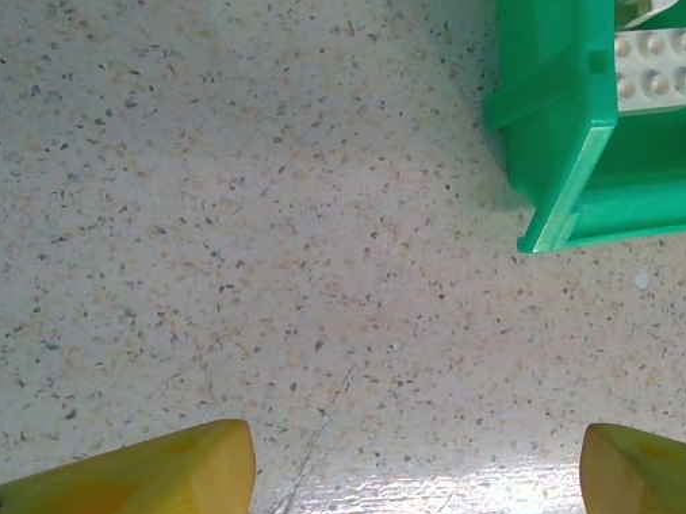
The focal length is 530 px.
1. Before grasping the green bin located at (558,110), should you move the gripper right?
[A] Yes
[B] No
[A]
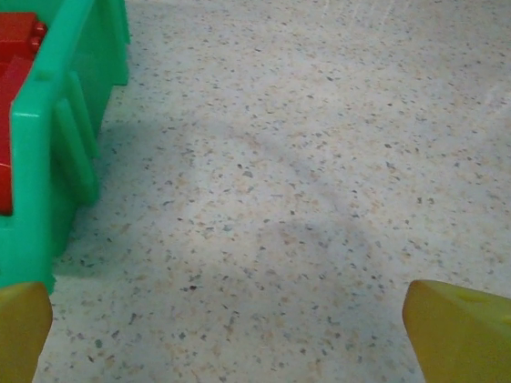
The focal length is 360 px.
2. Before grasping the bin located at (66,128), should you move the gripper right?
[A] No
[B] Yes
[A]
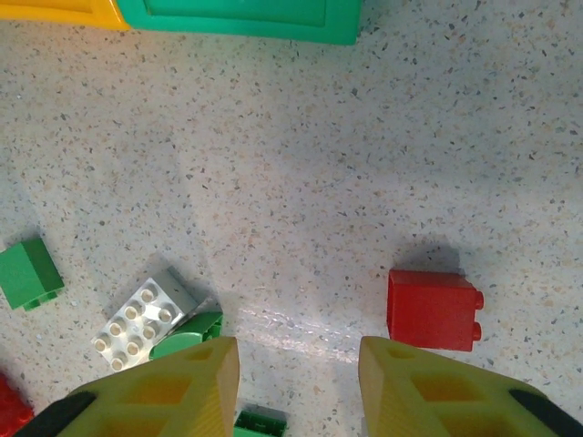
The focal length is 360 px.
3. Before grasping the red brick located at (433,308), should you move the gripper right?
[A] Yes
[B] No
[A]
